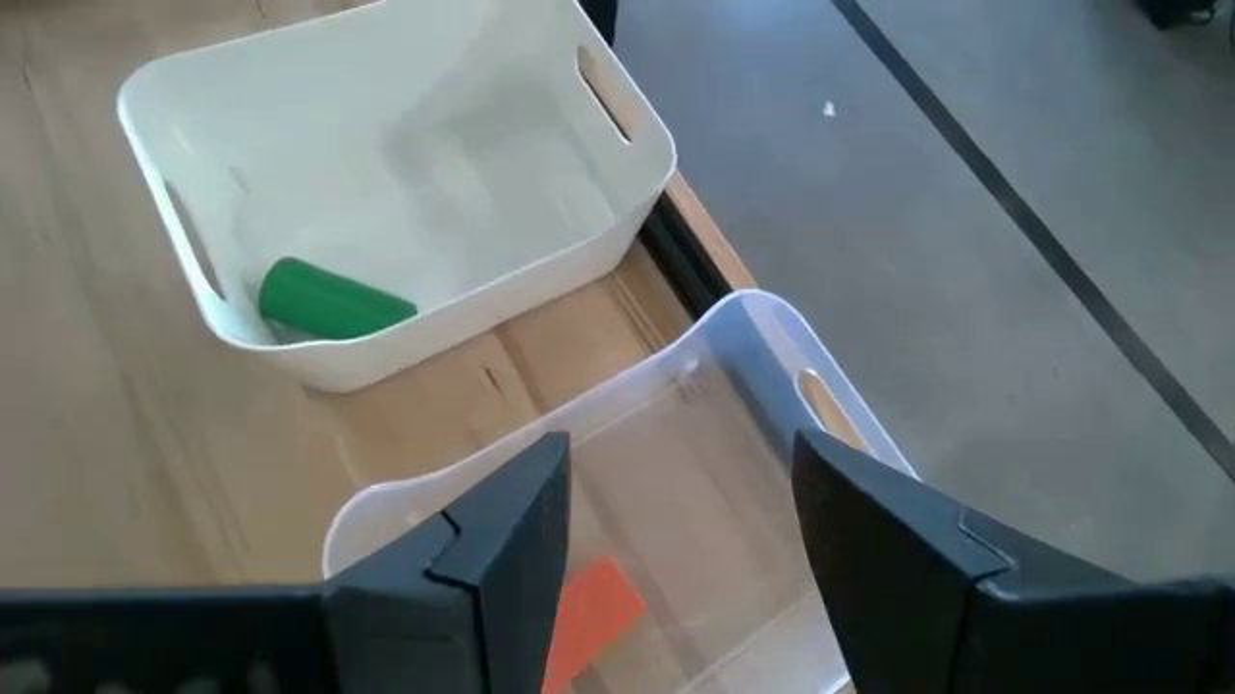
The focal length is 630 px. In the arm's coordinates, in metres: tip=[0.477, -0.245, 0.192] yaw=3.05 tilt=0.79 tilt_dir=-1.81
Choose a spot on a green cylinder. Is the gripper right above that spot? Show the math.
Green cylinder: at (311, 299)
Where the gripper would land: (592, 557)
Error right in the image ~ -0.130 m
Error up in the image ~ 0.104 m
Image right, in the arm's axes = (cos(yaw), sin(yaw)) = (cos(3.05), sin(3.05)) = (-0.996, 0.091)
Image up, in the arm's axes = (-sin(yaw), cos(yaw)) = (-0.091, -0.996)
Move = error right * image right + error up * image up = -0.130 * (-0.996, 0.091) + 0.104 * (-0.091, -0.996) = (0.120, -0.115) m
Target = tip + move = (0.477, -0.245) + (0.120, -0.115) = (0.597, -0.360) m
Length of the move = sqrt(0.120**2 + (-0.115)**2) = 0.166 m
Lined up (within 0.02 m)? 0.166 >= 0.02, so no
